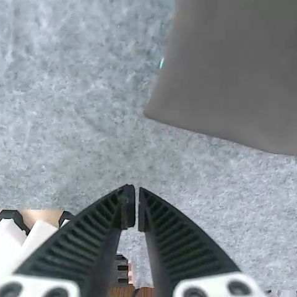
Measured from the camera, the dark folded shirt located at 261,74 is 16.8 centimetres away.
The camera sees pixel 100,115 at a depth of 21.6 centimetres.
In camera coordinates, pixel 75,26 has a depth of 19.1 centimetres.
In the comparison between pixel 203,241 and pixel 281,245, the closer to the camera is pixel 203,241.
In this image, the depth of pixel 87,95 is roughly 21.0 centimetres.
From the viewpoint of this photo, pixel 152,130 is 22.0 centimetres away.
